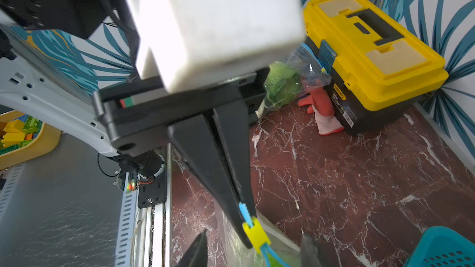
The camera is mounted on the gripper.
1. to point at the yellow toolbox @ column 384, row 68 how must the gripper move in left right and up down
Roughly is fine. Don't use digits.
Two hundred sixty-two millimetres to the right, thirty-six millimetres up.
2. Along the approach direction, how far must the gripper still advance to reach the yellow toolbox @ column 384, row 68? Roughly is fine. Don't use digits.
Three hundred twenty-eight millimetres.
